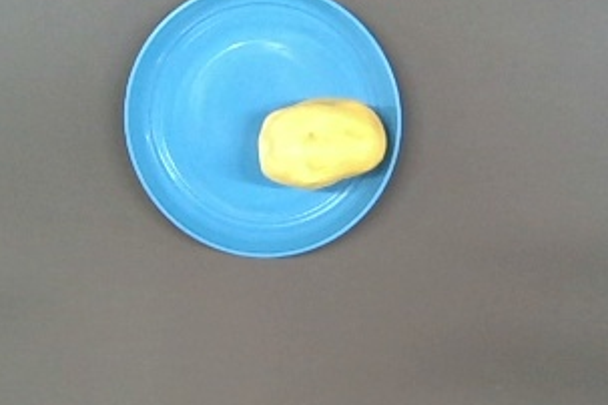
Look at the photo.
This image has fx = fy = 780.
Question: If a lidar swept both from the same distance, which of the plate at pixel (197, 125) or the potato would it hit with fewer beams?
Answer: the potato

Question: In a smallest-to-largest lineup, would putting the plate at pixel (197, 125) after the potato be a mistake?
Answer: no

